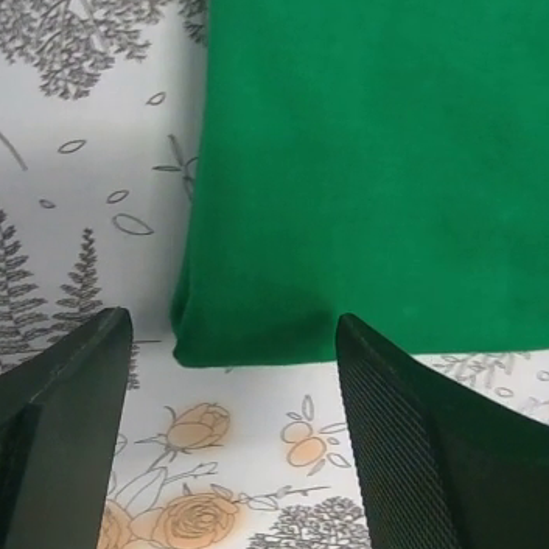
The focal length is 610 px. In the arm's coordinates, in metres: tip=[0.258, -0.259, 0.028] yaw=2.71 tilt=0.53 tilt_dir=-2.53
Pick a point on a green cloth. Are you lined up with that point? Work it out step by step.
Green cloth: pixel (472, 145)
Spot straight below the gripper: (227, 326)
Error right in the picture ≈ 0.059 m
Error up in the picture ≈ 0.042 m
Picture right, in the arm's axes = (cos(yaw), sin(yaw)) = (cos(2.71), sin(2.71)) = (-0.908, 0.418)
Picture up, in the arm's axes = (-sin(yaw), cos(yaw)) = (-0.418, -0.908)
Move = error right × picture right + error up × picture up = 0.059 × (-0.908, 0.418) + 0.042 × (-0.418, -0.908) = (-0.071, -0.013) m
Goal = tip + move = (0.258, -0.259) + (-0.071, -0.013) = (0.187, -0.272) m
Distance to move = √((-0.071)² + (-0.013)²) = 0.072 m
Lined up (within 0.02 m)? 0.072 ≥ 0.02, so no
